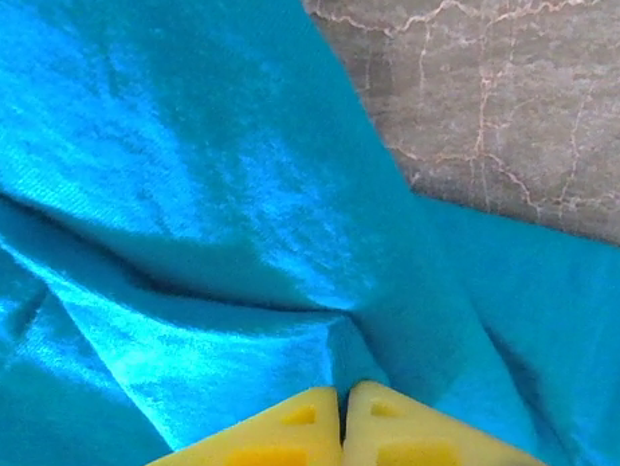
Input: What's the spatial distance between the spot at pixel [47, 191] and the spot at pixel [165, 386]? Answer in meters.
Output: about 0.047 meters
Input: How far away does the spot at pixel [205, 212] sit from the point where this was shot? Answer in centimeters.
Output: about 9.7 centimeters
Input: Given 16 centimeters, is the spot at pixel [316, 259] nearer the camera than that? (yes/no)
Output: yes
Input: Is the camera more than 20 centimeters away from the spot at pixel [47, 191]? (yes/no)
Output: no
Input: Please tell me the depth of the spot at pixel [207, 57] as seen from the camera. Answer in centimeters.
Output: about 8.6 centimeters
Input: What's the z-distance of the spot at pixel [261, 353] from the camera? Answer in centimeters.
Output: about 10.7 centimeters
